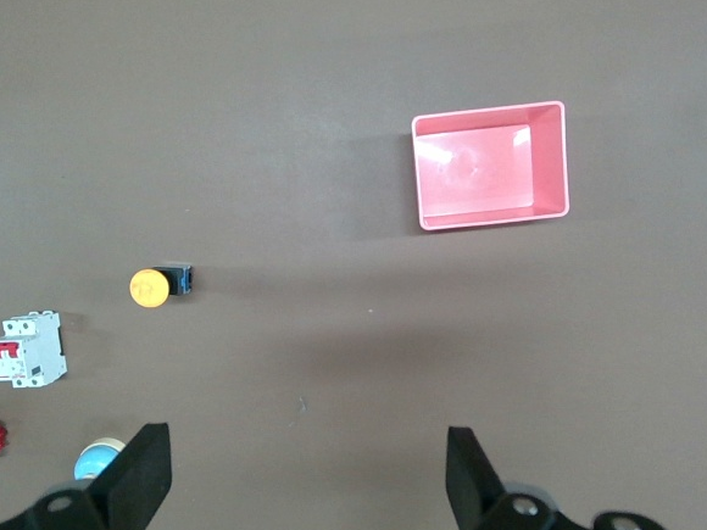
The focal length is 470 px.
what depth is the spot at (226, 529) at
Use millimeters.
580 millimeters
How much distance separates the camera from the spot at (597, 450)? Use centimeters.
56.4 centimeters
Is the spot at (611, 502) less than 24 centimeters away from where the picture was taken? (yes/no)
No
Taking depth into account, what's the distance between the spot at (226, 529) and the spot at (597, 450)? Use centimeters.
46.4 centimeters
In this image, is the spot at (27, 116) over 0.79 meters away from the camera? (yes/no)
No
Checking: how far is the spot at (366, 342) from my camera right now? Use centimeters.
54.6 centimeters
